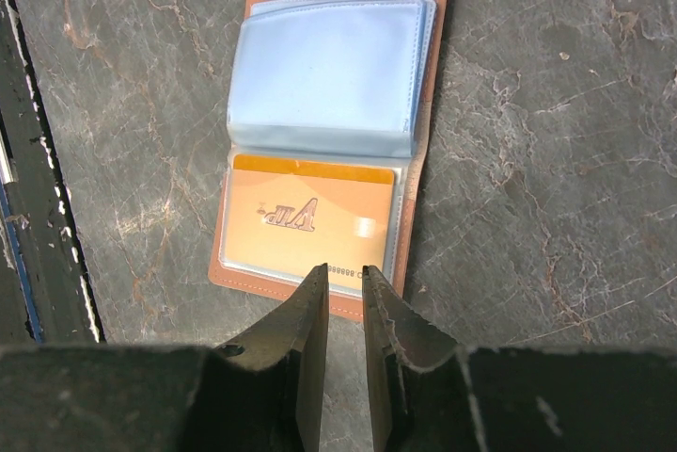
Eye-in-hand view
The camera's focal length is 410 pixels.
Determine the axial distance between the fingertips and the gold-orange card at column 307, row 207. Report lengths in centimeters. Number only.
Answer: 4.4
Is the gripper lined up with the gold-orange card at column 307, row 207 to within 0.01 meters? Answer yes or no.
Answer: no
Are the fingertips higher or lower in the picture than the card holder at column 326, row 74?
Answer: lower
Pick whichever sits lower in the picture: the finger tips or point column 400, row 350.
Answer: point column 400, row 350
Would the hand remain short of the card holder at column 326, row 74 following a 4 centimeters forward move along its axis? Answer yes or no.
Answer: yes
